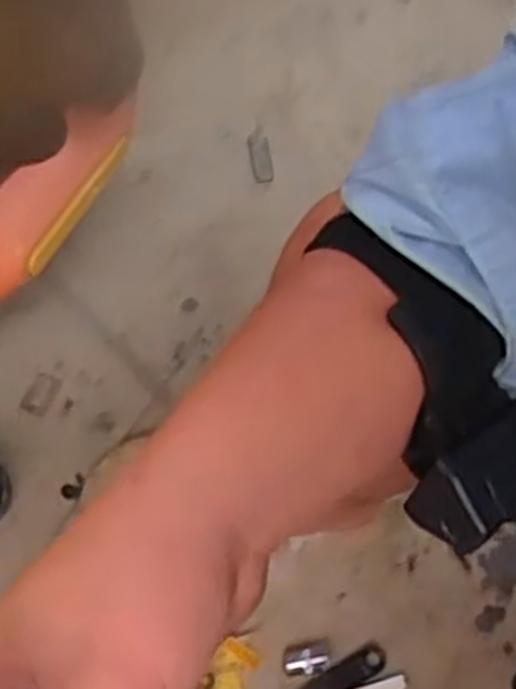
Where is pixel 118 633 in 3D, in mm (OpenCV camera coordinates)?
(-36, 75, 261)

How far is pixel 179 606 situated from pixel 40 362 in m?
0.79

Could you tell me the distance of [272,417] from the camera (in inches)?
12.34

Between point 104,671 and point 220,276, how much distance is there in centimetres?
85.3

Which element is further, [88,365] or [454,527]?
[88,365]

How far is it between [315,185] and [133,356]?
0.31m

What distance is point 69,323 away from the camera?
3.467 feet

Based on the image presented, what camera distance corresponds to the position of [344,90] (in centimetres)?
128.6

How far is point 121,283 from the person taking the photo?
108.6cm

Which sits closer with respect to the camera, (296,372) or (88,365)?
(296,372)

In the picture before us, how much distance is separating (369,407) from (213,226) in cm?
81.9

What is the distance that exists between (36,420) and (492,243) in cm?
73.6

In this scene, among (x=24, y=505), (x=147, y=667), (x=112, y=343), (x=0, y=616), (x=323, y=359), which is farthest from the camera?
(x=112, y=343)

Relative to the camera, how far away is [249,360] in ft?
1.06

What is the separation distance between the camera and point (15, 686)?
27.9 centimetres

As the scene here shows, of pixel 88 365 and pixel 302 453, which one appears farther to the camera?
pixel 88 365

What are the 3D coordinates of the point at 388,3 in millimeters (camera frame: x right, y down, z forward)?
(183, -477, 1367)

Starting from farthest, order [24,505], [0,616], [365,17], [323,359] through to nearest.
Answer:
[365,17]
[24,505]
[323,359]
[0,616]

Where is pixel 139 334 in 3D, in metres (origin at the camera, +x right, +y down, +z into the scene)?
(-0.127, -0.012, 1.055)

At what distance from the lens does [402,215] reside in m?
0.34

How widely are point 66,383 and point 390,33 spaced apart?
68.4 centimetres

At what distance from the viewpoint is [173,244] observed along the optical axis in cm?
111.4

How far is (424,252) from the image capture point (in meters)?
0.34
